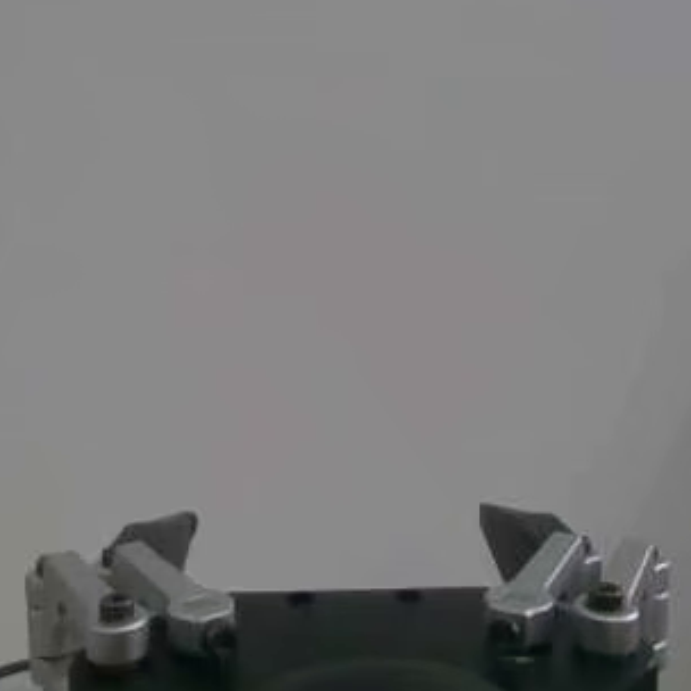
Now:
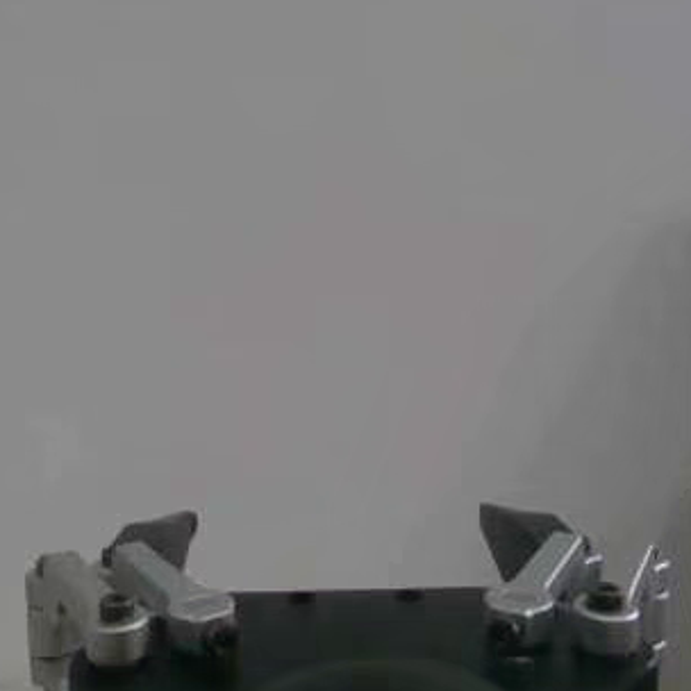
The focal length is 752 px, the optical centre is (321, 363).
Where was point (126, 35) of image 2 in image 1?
[238, 59]
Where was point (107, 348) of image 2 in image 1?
[226, 373]
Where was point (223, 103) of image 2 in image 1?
[336, 122]
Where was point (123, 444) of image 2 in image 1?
[244, 468]
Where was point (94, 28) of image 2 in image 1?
[207, 54]
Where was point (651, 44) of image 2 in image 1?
out of view
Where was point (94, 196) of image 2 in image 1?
[210, 221]
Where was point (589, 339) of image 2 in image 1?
out of view
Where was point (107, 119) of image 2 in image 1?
[222, 144]
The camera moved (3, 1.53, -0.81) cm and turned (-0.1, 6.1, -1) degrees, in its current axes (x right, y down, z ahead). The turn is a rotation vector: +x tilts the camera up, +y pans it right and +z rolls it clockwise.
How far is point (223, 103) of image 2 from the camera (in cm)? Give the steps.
Same point in image 1: (336, 122)
Lens distortion: small
Corrected for the turn = (336, 122) rotated by (0.1, -6.1, 1) degrees = (260, 119)
Disparity in x = 260 − 223 = 37 px
Pixels from centre = 260 − 321 = -61 px
Depth = (focal length × move right − pixels from centre × move ahead) ÷ disparity = (752 × 3 − (-61) × (-0.81)) ÷ 37 = (2256 − 49.41) ÷ 37 = 2206.59 ÷ 37 = 59.6 cm
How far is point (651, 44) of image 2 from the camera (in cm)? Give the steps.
Same point in image 1: out of view, so can't triangulate
Depth by eye ≈ 64.7 cm
